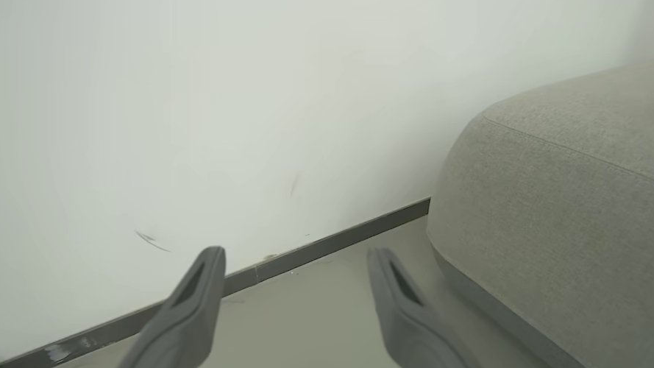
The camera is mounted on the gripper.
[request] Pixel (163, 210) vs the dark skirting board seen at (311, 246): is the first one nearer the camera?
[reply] yes
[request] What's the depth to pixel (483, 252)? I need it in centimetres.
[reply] 51.9 cm, roughly.
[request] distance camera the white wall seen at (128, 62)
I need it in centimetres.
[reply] It's about 45.0 cm away.
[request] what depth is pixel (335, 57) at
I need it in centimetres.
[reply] 59.8 cm or so.
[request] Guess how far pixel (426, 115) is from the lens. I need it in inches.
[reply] I'd estimate 30.0 in.
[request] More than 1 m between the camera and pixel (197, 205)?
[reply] no
